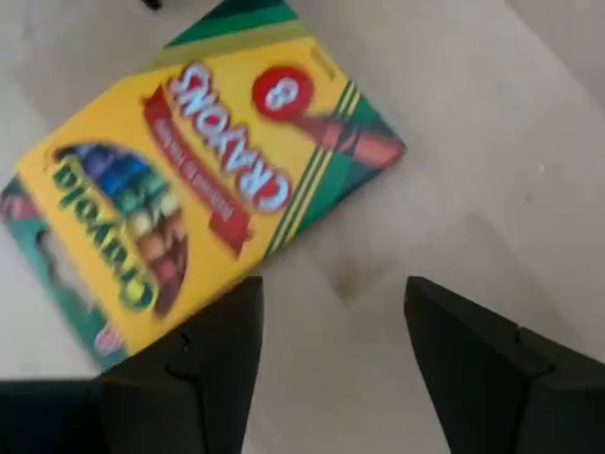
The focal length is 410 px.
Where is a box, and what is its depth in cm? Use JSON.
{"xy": [214, 153], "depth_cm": 12.3}
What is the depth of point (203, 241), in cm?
12.0
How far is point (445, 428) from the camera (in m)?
0.086
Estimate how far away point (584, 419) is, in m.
0.050
